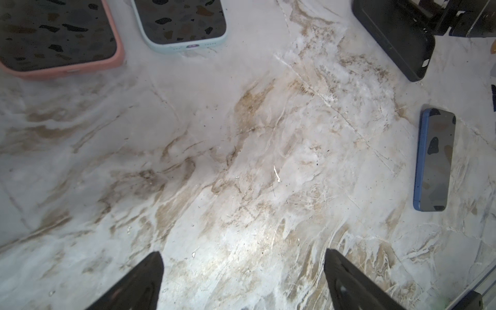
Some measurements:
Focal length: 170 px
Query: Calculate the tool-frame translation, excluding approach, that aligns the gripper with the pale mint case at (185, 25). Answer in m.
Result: Left by 0.048 m; up by 0.119 m.
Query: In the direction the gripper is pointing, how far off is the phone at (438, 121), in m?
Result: 0.196 m.
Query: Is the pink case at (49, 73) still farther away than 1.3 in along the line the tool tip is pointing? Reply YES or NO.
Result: YES.
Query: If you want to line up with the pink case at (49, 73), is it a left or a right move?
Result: Left.
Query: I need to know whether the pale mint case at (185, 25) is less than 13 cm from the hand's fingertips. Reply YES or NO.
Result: NO.
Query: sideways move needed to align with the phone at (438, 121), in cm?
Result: Right by 29.5 cm.
